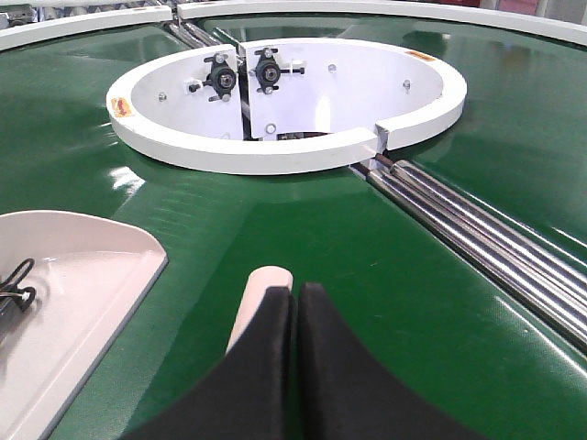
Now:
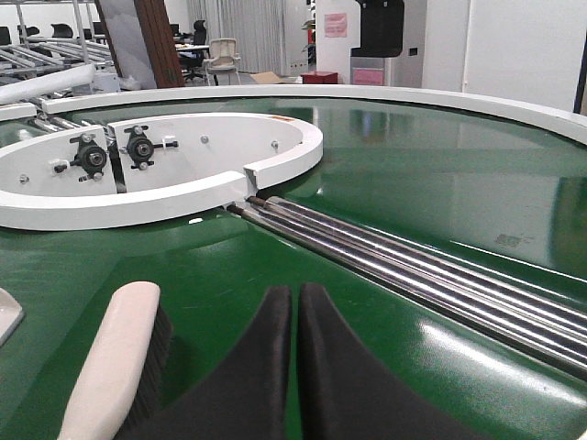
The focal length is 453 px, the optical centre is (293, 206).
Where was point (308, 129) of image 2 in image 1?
[450, 76]
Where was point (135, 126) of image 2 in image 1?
[265, 48]
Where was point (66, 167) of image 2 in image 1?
[199, 87]
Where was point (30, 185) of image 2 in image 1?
[167, 103]
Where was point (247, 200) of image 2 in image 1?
[373, 158]
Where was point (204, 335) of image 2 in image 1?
hidden
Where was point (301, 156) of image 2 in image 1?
[439, 116]
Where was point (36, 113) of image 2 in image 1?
[172, 17]
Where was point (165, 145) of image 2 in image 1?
[292, 71]
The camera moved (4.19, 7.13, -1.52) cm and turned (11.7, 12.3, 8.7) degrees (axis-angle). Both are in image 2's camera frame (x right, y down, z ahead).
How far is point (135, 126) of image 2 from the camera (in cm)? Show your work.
Same point in image 1: (265, 48)
Lens distortion: small
Without the rotation = (265, 48) rotated by (-11.7, -12.3, -8.7) degrees = (151, 155)
Disparity in y = 155 − 126 = 29 px
Pixels from centre = 155 − 206 = -51 px
Depth = (focal length × move down − pixels from centre × move ahead) / disparity = (453 × 7.13 − (-51) × (-1.52)) / 29 = (3229.89 − 77.52) / 29 = 3152.37 / 29 = 108.7 cm
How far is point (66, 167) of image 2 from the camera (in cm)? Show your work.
Same point in image 1: (199, 87)
Lens distortion: small
Without the rotation = (199, 87) rotated by (-11.7, -12.3, -8.7) degrees = (85, 201)
Disparity in y = 201 − 167 = 34 px
Pixels from centre = 201 − 206 = -5 px
Depth = (focal length × move down − pixels from centre × move ahead) / disparity = (453 × 7.13 − (-5) × (-1.52)) / 34 = (3229.89 − 7.6) / 34 = 3222.29 / 34 = 94.8 cm
